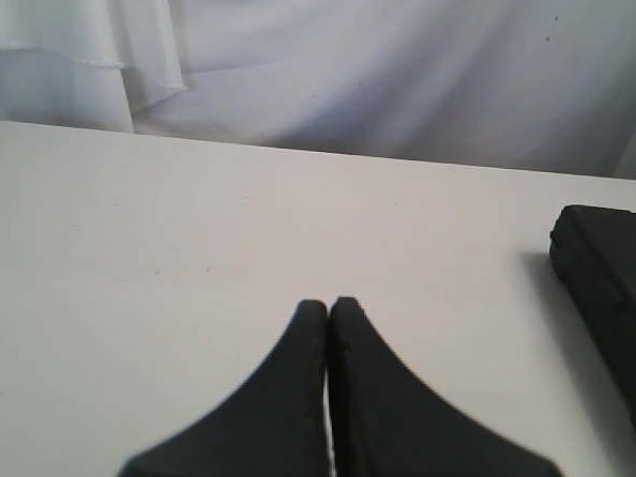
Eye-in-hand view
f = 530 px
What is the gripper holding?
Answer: The gripper isn't holding anything.
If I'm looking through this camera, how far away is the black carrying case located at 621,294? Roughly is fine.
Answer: Close to 0.37 m.
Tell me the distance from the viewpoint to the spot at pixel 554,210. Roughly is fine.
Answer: About 0.59 m from the camera.
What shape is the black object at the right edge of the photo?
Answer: It looks like a rectangular block with rounded corners.
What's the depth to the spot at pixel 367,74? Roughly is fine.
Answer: Roughly 0.79 m.
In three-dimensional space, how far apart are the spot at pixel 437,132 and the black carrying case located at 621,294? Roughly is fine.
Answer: Somewhere around 0.54 m.
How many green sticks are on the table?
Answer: There are no green sticks on the table.
